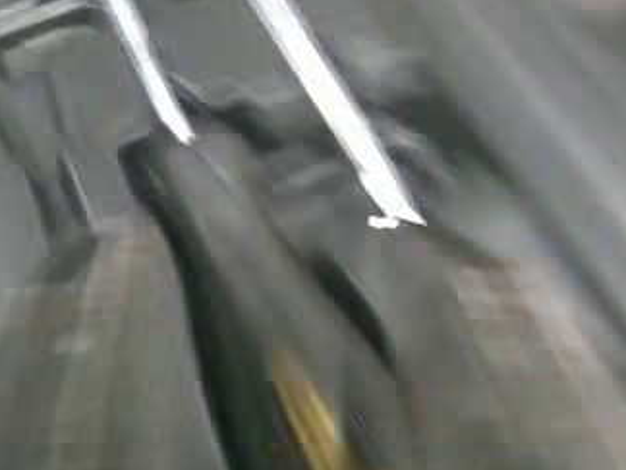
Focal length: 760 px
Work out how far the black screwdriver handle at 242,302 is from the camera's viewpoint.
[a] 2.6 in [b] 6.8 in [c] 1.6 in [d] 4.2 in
d
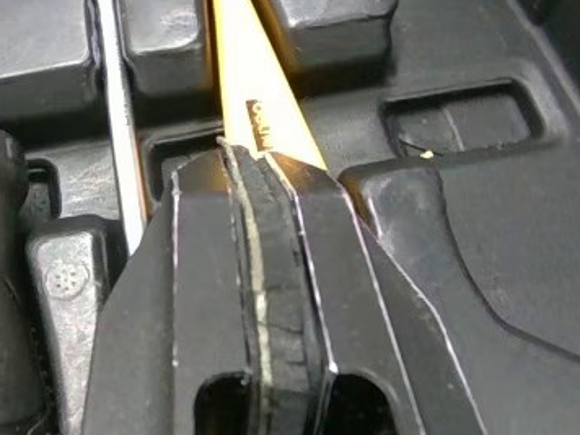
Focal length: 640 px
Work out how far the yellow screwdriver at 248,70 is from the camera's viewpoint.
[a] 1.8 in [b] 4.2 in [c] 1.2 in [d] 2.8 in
b
